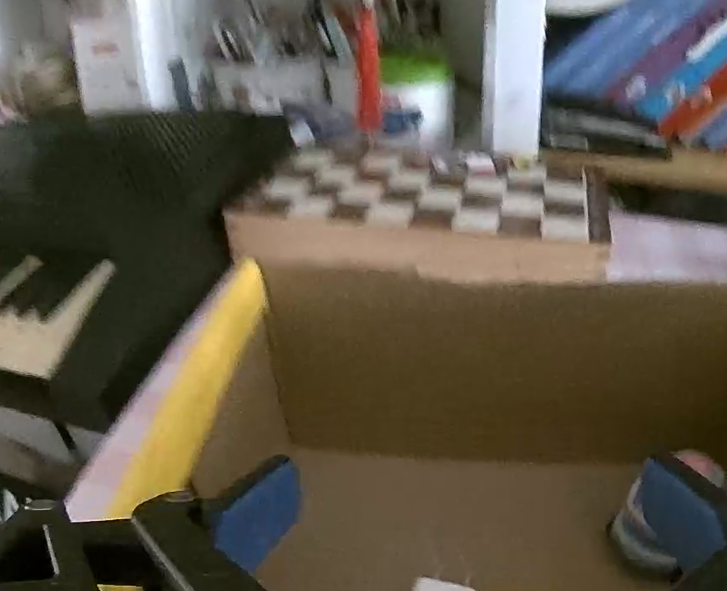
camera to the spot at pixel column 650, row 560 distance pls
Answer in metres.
0.231 m or so.
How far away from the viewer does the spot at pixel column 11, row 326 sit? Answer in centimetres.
Looks like 42.6 cm.
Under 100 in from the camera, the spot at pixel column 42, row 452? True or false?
True.
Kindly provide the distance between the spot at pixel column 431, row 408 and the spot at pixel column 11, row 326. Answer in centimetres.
About 33.5 cm, straight-line.
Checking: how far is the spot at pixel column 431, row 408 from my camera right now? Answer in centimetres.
Depth: 29.1 cm.
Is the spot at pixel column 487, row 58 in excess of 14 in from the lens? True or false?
True.
